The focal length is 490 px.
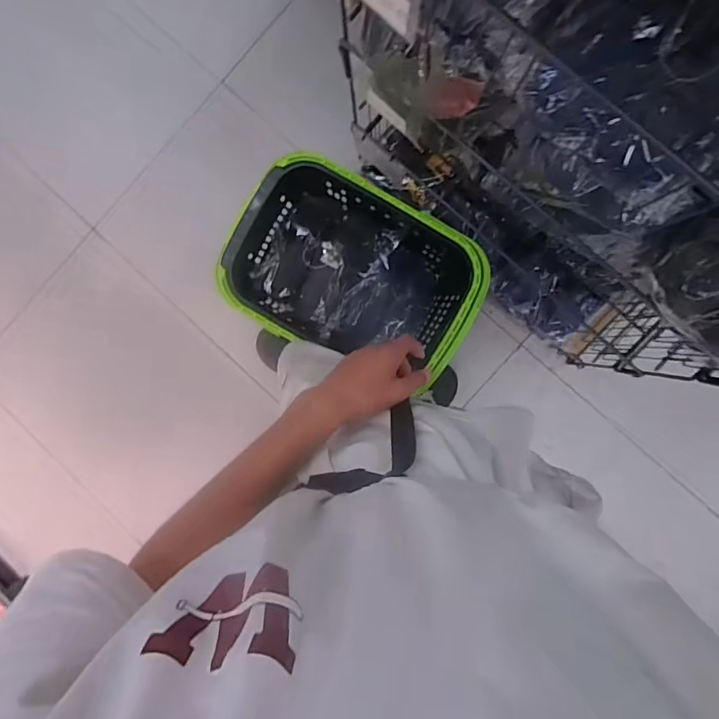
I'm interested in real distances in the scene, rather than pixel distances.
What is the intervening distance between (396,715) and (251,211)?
0.981 m

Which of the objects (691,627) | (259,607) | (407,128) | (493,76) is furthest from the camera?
(407,128)

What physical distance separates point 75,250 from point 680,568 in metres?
1.962

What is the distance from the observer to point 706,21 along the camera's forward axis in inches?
16.74

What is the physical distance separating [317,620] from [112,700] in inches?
3.58

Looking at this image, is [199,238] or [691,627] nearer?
[691,627]

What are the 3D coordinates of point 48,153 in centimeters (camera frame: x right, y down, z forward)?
(-106.6, -70.8, 159.3)

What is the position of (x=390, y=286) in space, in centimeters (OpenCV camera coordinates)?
(7.2, -17.9, 116.9)

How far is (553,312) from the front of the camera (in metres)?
1.168

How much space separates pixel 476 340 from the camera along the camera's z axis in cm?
144.2

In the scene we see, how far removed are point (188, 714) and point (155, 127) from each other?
1.975 m

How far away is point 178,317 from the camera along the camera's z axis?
1.682m

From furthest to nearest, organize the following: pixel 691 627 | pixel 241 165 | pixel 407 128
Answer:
pixel 241 165 → pixel 407 128 → pixel 691 627

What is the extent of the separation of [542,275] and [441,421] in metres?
0.717

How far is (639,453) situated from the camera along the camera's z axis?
1338mm

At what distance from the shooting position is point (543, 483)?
1.666 feet

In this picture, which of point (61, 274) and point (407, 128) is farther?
point (61, 274)

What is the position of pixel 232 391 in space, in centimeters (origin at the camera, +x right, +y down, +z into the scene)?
(-46.0, 10.7, 176.1)

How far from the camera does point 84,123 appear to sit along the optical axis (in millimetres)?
1639

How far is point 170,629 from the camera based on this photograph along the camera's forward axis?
23.8cm

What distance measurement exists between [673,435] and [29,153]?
2109 mm

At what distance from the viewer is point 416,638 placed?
23.9 cm

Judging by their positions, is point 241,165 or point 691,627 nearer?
point 691,627
